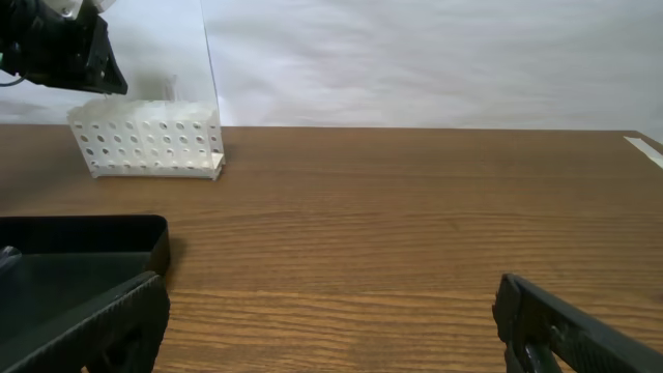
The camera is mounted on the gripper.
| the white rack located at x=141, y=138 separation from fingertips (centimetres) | 43.5 |
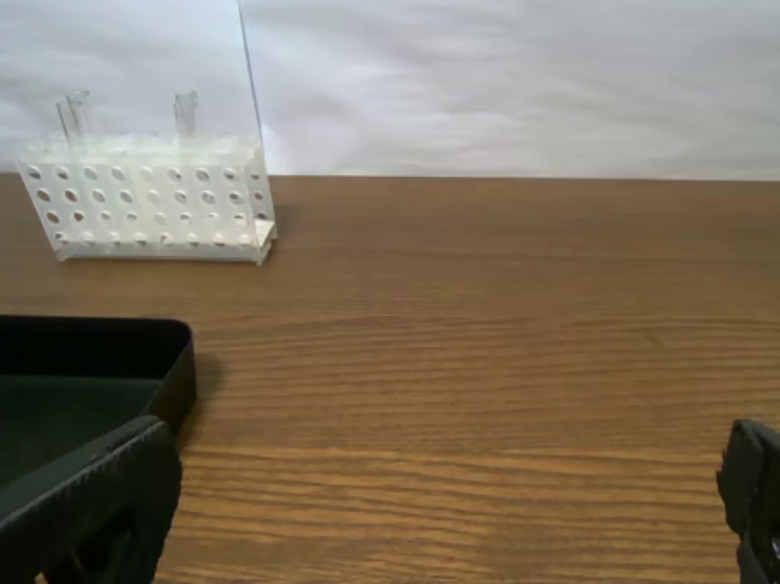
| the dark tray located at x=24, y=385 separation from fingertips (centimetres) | 36.1 |
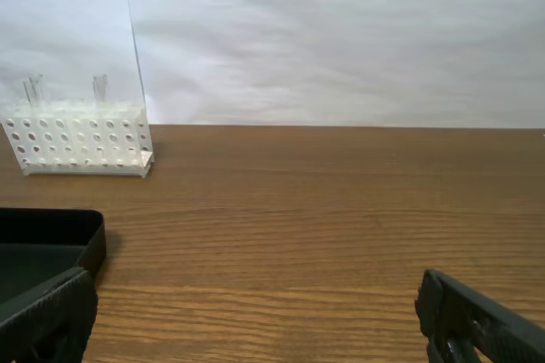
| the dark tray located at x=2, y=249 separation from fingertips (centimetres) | 36.3 |
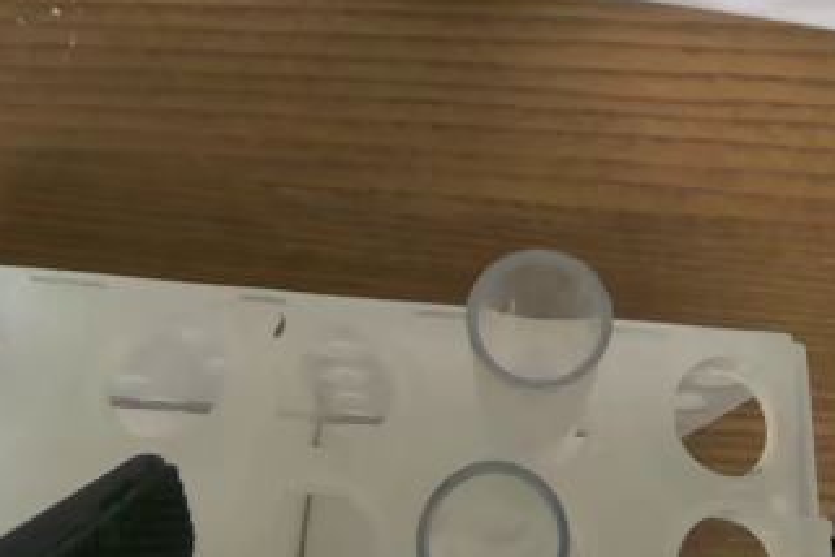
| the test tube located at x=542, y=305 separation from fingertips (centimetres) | 4.8 |
